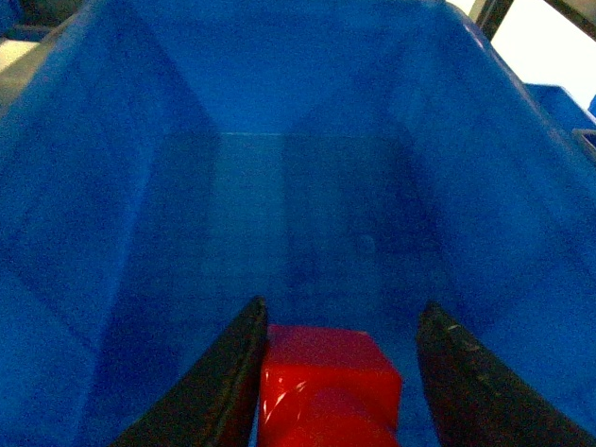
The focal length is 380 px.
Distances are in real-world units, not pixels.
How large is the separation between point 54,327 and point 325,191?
0.910 ft

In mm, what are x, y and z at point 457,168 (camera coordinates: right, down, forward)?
(145, -50, 344)

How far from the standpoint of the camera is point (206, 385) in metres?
0.069

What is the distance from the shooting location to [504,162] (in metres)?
0.275

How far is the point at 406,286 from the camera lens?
13.71 inches

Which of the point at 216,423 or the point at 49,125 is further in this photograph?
the point at 49,125

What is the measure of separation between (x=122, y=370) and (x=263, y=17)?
1.087 ft

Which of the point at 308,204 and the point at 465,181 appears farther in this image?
the point at 308,204

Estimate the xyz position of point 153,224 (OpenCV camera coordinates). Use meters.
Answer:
(-0.142, 0.001, 0.375)

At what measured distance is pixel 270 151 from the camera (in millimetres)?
447

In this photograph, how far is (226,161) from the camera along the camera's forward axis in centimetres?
43.6

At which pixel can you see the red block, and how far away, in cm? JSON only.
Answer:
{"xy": [323, 387], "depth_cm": 7.6}

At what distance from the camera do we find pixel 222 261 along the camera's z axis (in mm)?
356

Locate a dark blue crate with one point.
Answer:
(93, 185)

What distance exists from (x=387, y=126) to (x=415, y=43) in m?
0.101

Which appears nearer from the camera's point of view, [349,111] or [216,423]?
[216,423]

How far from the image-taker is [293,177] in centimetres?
42.9

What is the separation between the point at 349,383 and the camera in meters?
0.077

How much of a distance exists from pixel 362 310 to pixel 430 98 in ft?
0.753
